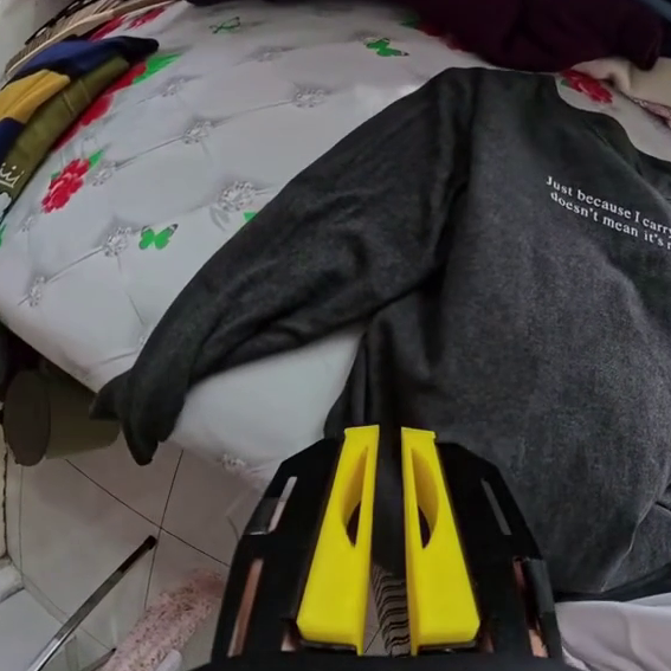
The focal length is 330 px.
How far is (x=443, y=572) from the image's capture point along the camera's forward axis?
0.057 m

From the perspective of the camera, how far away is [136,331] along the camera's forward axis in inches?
10.32

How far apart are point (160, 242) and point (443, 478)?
0.989 ft

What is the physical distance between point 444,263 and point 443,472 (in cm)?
18.6

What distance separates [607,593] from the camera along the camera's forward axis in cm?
16.1

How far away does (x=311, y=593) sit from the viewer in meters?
0.056

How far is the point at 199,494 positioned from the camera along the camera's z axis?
3.186 ft

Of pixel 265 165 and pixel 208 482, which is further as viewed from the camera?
pixel 208 482

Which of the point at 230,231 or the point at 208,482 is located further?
the point at 208,482

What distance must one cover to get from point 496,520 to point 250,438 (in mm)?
198

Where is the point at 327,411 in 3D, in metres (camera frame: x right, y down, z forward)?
(-0.006, 0.052, 0.228)

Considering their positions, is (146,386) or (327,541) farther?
(146,386)

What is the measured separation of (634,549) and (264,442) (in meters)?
0.335

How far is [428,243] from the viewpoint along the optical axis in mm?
238

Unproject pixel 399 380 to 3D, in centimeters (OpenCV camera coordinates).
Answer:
(4.2, 2.9, 21.5)

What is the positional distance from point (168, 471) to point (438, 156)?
114.5 centimetres

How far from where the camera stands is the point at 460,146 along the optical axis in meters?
0.268

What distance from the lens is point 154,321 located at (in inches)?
10.32

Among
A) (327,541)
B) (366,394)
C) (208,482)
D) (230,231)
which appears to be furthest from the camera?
(208,482)

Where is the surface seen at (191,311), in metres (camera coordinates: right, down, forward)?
(-0.107, -0.022, 0.244)

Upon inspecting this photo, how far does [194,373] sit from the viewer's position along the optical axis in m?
0.238

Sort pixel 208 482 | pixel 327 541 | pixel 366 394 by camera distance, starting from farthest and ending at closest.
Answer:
1. pixel 208 482
2. pixel 366 394
3. pixel 327 541

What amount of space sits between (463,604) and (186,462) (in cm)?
113.4
